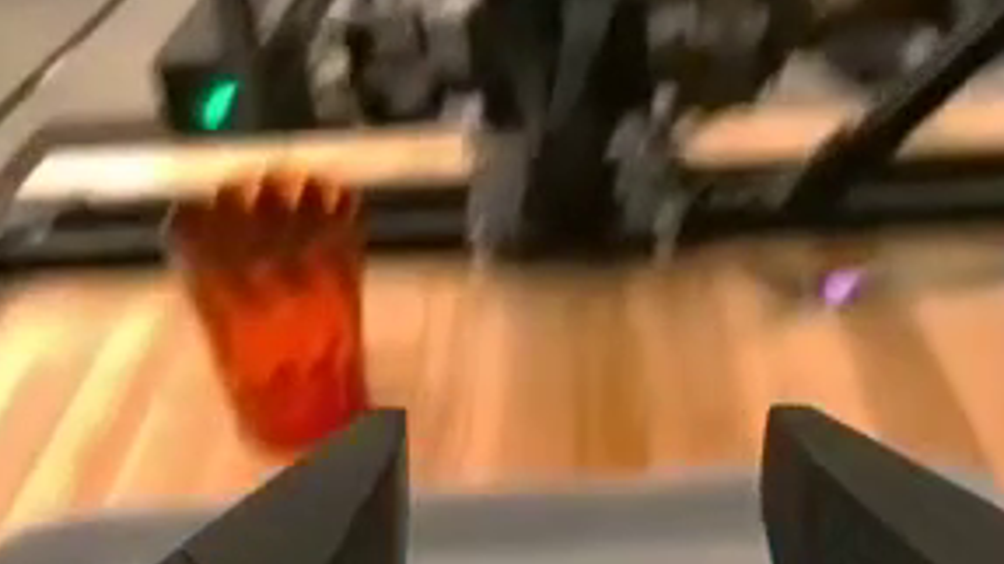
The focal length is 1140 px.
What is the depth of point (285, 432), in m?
0.545
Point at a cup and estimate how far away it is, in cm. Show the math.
Location: (267, 239)
Opposite edges: (208, 339), (358, 279)
Size in pixels = sqrt((358 - 208)^2 + (339 - 279)^2) = 162 px
True size: about 7.4 cm
Depth = focal length * true size / size in pixels = 1140 * 7.4 / 162 = 52.1 cm
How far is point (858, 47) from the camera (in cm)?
194.9
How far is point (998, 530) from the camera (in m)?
0.078
